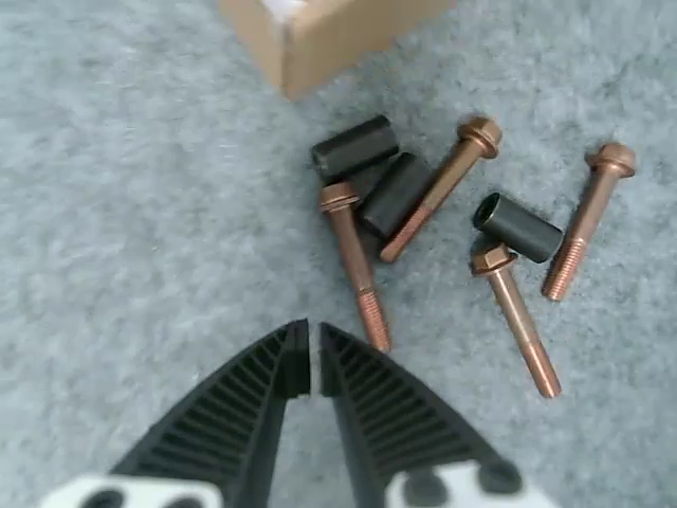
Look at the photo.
Depth comparison of the spot at pixel 633,51 and the spot at pixel 106,194: the farther is the spot at pixel 633,51.
In camera coordinates, the copper bolt at 357,266 has a depth of two hundred one millimetres.
The depth of the spot at pixel 616,419 is two hundred twenty-eight millimetres.
As the crow flies, the copper bolt at 357,266 to the spot at pixel 633,51 is one hundred seventy-five millimetres.
The camera is separated from the spot at pixel 350,36 by one hundred seventy-eight millimetres.
The direct distance between the spot at pixel 350,36 and the spot at pixel 616,419 works out to two hundred ten millimetres.
The camera is separated from the spot at pixel 110,358 by one hundred ninety-seven millimetres.
Measured point to point, the spot at pixel 106,194 and the spot at pixel 54,302 are forty-eight millimetres apart.
